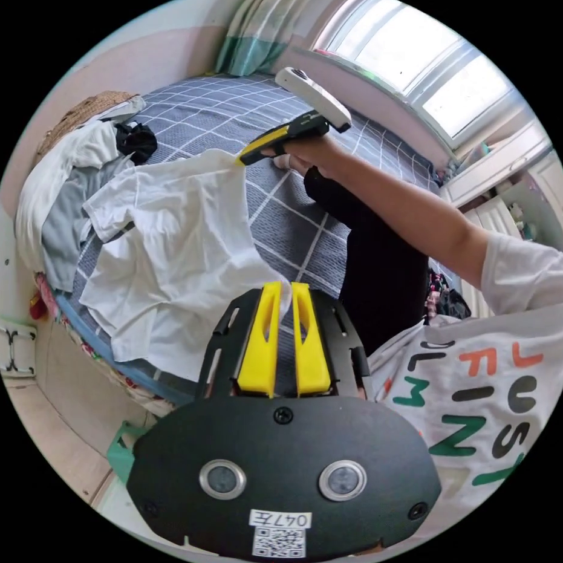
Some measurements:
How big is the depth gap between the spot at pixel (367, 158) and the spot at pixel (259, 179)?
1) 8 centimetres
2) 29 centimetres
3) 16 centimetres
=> 2
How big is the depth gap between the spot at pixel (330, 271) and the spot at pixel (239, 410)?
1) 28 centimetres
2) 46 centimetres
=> 2
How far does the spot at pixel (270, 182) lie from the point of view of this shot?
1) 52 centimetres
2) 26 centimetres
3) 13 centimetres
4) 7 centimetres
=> 1
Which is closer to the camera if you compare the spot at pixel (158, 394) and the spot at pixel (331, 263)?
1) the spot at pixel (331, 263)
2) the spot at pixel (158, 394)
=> 2
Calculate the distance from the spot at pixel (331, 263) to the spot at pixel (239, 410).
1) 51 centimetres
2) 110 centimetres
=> 1
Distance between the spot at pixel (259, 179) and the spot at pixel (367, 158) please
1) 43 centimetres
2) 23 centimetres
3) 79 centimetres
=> 3
